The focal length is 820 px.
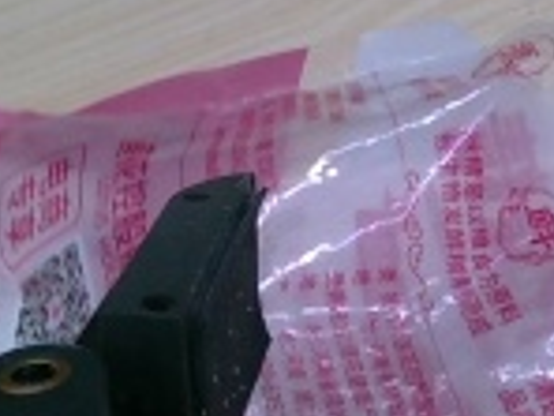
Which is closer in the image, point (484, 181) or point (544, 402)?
point (544, 402)

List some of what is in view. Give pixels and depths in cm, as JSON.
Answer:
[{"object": "bag", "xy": [424, 144], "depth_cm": 16.1}]

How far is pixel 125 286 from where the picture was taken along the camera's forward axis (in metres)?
0.082

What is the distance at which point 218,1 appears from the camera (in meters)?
0.264

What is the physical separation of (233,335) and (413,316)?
67 mm

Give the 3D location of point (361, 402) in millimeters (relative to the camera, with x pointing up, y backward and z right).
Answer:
(-34, -139, 15)

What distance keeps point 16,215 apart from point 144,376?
11.4cm

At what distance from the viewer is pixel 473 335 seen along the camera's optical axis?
147mm

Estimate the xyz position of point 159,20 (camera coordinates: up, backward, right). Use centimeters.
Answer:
(5.8, -26.2, -3.6)

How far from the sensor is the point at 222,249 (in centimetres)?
9.0

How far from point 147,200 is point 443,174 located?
0.192 feet

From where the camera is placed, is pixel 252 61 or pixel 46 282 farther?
pixel 252 61

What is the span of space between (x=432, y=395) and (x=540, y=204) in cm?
4.7

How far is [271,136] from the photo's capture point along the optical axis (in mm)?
170

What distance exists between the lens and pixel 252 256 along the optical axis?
0.104 m

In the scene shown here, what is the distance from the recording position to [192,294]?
8.0 cm

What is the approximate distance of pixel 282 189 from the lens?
15.8 centimetres

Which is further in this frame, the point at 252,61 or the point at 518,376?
the point at 252,61
